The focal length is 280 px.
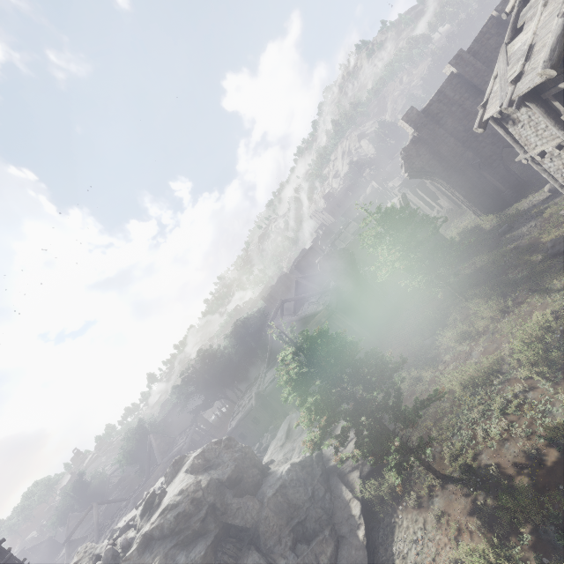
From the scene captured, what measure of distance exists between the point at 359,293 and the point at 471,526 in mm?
18782

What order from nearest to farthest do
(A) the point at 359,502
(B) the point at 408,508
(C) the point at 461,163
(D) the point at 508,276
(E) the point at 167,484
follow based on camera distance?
1. (B) the point at 408,508
2. (A) the point at 359,502
3. (E) the point at 167,484
4. (D) the point at 508,276
5. (C) the point at 461,163

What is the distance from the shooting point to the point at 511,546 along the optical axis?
7324 mm

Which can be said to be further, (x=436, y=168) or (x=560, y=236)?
(x=436, y=168)

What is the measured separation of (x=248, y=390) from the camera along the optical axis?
3759 centimetres

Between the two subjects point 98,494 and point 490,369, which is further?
point 98,494

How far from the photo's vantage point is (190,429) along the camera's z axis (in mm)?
40875

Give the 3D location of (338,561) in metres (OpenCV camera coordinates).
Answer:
(2.06, 10.14, 10.22)

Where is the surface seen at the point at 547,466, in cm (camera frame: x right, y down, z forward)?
(753, 523, 799)

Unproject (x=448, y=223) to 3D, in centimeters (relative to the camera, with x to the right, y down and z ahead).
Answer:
(1931, -681, 3278)

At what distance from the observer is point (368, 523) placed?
36.8ft

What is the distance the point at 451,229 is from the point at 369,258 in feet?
50.4

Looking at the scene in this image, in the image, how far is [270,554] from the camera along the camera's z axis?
10953 millimetres

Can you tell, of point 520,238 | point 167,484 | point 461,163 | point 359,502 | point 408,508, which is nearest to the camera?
point 408,508

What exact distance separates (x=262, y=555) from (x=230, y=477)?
312 cm

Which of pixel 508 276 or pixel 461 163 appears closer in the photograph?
pixel 508 276

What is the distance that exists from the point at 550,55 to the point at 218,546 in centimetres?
2124

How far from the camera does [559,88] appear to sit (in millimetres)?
10352

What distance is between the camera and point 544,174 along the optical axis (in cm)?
1416

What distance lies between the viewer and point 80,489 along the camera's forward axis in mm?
59250

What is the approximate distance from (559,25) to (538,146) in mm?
5455

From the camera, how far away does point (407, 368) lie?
17.4 meters

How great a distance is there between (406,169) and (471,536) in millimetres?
24452
